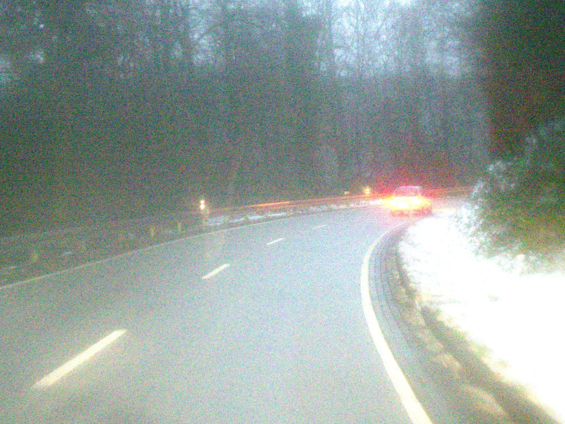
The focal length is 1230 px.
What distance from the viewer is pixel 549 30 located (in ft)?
105

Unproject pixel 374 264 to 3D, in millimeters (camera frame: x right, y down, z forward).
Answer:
(1880, 1075, 25352)

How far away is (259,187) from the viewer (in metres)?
64.3

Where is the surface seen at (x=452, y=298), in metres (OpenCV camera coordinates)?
(2.32, 1.16, 16.82)

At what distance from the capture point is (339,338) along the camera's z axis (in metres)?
13.4

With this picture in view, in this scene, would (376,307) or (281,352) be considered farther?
(376,307)

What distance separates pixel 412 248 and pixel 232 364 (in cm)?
1764

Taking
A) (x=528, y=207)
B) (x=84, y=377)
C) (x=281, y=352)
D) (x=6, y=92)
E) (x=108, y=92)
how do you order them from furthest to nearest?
(x=108, y=92) → (x=6, y=92) → (x=528, y=207) → (x=281, y=352) → (x=84, y=377)

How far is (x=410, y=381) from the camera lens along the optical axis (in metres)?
10.5

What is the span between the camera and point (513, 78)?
39.7 meters

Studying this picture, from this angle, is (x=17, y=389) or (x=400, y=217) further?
(x=400, y=217)

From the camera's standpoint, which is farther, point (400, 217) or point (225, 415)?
point (400, 217)

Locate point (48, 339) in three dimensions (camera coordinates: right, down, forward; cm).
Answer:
(-252, 137, 1328)

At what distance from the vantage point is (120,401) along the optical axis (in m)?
9.34

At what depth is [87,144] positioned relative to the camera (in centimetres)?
4167

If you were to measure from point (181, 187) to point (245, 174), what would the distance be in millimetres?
9945

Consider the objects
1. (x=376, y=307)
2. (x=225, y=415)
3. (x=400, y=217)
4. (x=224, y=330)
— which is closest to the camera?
(x=225, y=415)

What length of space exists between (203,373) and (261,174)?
198 feet

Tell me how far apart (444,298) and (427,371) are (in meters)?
5.79

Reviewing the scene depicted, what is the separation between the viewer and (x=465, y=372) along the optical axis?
36.5ft

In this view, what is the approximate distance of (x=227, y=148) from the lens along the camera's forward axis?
65851mm

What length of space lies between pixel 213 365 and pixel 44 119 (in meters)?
28.8

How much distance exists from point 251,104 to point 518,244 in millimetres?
40651
